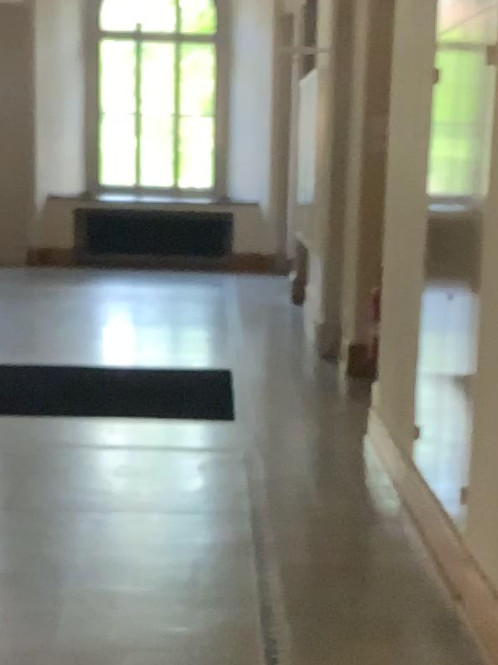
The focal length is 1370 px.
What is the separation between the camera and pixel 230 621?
427 cm

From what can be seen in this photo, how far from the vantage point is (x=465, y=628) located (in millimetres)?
4215

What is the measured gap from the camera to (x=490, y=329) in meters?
4.30

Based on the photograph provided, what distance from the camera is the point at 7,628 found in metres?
4.15
